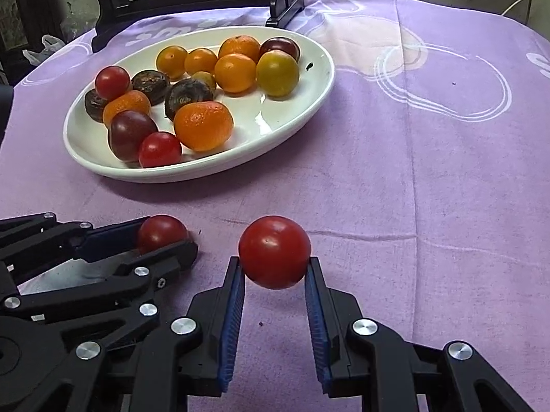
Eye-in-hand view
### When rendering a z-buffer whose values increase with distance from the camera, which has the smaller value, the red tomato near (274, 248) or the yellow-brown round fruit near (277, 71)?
the red tomato

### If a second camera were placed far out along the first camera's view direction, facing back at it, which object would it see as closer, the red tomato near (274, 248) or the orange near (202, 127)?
the orange

